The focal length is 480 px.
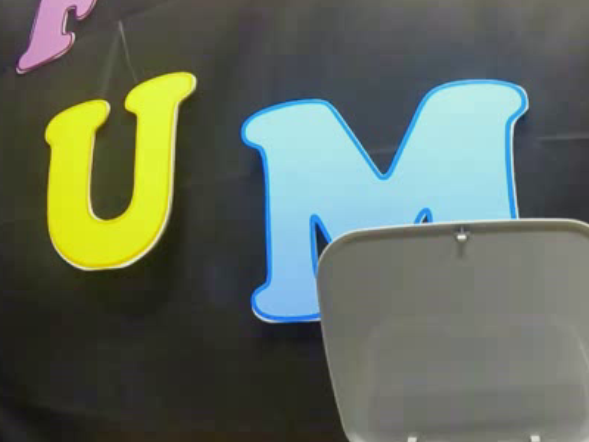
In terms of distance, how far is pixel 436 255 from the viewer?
270mm

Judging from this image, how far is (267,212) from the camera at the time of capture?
564 millimetres

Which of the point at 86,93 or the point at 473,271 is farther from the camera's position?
the point at 86,93

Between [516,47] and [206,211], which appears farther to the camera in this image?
[206,211]

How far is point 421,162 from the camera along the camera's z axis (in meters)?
0.499

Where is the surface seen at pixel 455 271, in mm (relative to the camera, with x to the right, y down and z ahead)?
(96, 34, 267)

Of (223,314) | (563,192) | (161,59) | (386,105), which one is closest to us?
(563,192)

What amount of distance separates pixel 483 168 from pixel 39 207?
67.2 centimetres

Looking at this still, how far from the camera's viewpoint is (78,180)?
2.173 ft

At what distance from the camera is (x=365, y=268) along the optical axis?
0.287 meters

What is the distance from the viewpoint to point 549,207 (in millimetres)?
458

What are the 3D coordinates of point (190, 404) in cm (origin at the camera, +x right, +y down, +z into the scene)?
(-16.0, 27.9, 60.9)

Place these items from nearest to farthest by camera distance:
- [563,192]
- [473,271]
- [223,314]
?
[473,271], [563,192], [223,314]

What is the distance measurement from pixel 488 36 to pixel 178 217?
1.517 feet

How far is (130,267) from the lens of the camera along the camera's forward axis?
63.9cm

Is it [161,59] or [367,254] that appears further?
[161,59]

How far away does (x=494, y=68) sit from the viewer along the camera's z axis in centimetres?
49.2

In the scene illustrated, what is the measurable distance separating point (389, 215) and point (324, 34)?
0.288 metres

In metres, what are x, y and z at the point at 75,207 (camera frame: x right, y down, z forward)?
(-0.335, -0.036, 0.658)

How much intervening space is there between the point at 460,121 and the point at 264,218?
26.0 cm

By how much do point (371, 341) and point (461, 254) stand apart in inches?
3.49

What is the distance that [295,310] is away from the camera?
21.37 inches

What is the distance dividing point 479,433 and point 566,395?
0.070 metres
